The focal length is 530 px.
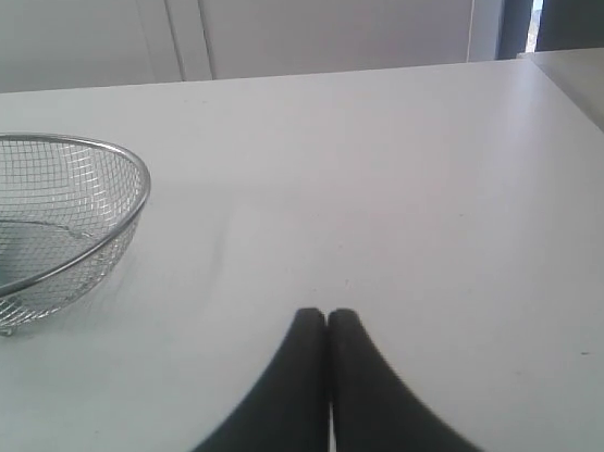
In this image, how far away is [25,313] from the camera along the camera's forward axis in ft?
1.123

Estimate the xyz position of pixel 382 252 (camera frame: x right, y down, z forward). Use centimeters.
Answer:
(6.0, 2.0, 40.1)

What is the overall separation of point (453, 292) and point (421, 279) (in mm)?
23

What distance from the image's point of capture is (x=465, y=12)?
884 mm

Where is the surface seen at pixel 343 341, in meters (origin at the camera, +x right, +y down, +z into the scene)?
(0.008, 0.022, 0.101)

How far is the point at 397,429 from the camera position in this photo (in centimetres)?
7.2

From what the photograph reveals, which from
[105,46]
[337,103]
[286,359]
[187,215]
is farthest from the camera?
[105,46]

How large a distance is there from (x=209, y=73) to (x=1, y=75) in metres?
0.357

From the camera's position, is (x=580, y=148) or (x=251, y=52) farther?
(x=251, y=52)

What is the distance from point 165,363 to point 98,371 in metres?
0.039

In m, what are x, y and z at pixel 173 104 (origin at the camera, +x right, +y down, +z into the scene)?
(-0.157, -0.149, 0.659)

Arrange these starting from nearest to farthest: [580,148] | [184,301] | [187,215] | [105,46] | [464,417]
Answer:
[464,417] < [184,301] < [187,215] < [580,148] < [105,46]

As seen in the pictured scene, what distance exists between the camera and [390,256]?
0.396 m

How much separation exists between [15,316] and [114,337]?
0.060 m

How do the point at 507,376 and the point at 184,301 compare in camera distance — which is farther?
the point at 184,301

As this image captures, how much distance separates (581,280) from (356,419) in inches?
13.50

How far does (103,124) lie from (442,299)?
443mm

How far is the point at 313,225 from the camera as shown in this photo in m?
0.434

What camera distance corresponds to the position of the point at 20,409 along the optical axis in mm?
306

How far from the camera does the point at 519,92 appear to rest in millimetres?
640

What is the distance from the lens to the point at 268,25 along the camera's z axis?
89.4 centimetres

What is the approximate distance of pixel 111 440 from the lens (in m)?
0.287

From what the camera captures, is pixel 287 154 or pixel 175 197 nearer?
pixel 175 197
